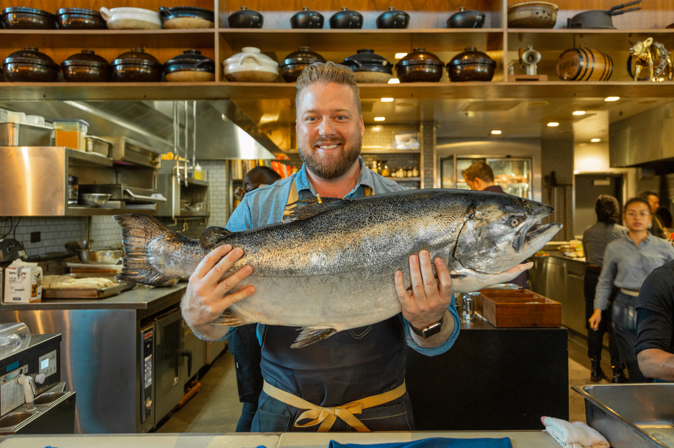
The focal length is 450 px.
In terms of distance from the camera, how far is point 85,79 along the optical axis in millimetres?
3268

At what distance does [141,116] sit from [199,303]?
15.9 ft

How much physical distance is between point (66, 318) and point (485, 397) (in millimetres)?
2990

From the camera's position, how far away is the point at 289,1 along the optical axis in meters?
3.59

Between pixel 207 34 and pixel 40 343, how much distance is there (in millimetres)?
2364

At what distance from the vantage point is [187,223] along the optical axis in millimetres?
7309

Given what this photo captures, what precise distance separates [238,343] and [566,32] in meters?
3.23

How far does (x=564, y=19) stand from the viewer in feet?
12.1

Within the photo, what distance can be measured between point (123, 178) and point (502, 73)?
4.09m

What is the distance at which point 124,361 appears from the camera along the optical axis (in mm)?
3230

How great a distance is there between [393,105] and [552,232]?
460 centimetres

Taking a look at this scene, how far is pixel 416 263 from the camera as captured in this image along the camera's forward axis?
3.91 ft

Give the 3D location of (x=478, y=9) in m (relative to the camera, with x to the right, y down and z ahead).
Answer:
(1.13, -1.71, 3.58)

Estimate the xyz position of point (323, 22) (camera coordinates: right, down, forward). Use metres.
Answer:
(-0.10, -1.54, 3.44)

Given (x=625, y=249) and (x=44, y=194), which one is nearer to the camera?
(x=44, y=194)

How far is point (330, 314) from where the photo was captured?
48.7 inches

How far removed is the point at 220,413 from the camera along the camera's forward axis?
405 cm

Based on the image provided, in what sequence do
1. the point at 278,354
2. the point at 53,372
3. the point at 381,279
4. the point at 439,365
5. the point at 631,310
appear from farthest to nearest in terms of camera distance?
1. the point at 631,310
2. the point at 439,365
3. the point at 53,372
4. the point at 278,354
5. the point at 381,279

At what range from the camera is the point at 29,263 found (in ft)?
10.9

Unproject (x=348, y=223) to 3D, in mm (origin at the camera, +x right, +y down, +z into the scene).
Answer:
(33, -2, 1251)

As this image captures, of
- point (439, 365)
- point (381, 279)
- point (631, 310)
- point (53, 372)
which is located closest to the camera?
point (381, 279)

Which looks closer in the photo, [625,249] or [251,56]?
[251,56]

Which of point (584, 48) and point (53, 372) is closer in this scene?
point (53, 372)
